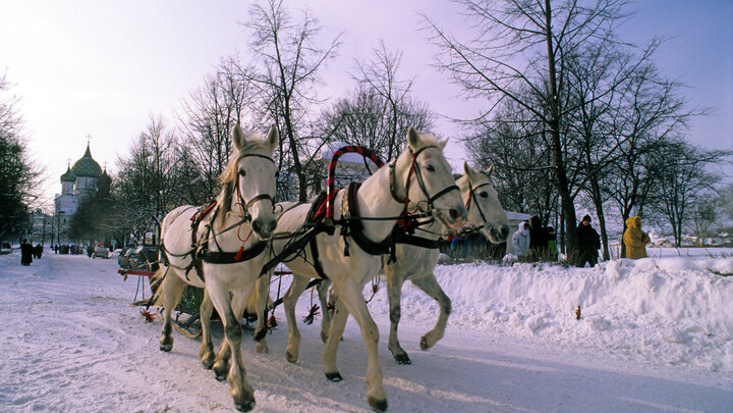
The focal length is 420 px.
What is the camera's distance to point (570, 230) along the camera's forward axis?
11.2m

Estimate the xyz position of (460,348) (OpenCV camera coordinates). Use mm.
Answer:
(1288, 1936, 5691)

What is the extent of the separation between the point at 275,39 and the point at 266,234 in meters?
14.3

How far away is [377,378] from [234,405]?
48.6 inches

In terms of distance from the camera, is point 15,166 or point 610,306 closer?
point 610,306

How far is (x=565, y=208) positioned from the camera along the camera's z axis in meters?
11.7

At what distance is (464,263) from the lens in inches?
408

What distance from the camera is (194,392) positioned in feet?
12.5

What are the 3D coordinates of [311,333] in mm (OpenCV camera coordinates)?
(-873, 2001, 6543)

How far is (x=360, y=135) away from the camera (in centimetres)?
2531

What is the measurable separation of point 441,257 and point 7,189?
26.3m

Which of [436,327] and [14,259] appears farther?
[14,259]

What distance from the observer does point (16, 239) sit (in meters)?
43.5

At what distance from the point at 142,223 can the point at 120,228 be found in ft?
16.3

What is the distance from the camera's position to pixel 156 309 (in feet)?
26.8

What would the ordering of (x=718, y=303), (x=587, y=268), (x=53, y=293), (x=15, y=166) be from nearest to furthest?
(x=718, y=303), (x=587, y=268), (x=53, y=293), (x=15, y=166)

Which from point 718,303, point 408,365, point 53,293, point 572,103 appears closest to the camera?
point 408,365

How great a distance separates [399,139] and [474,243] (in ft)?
32.3

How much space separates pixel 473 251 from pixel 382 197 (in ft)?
26.6

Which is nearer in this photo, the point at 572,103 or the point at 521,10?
the point at 521,10

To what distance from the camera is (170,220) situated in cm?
575

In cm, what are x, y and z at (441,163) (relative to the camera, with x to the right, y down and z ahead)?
(65, -37, 359)

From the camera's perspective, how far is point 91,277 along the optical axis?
15547mm
